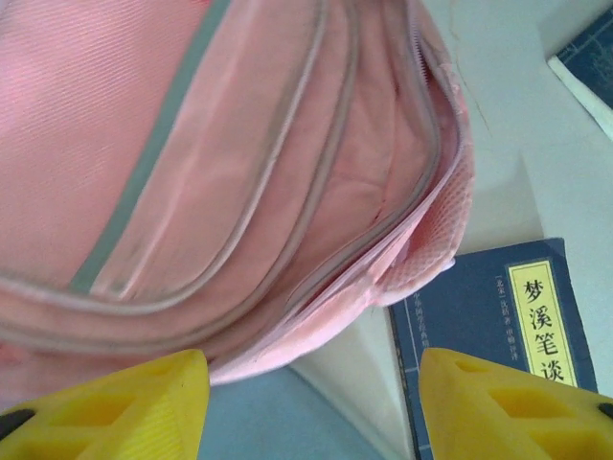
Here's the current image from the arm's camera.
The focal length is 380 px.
the blue-covered book @ (x=479, y=326) horizontal side vs hand: right
forward distance from the gripper tips along the gripper's pointing direction to the blue-covered book @ (x=479, y=326): 13.0 centimetres
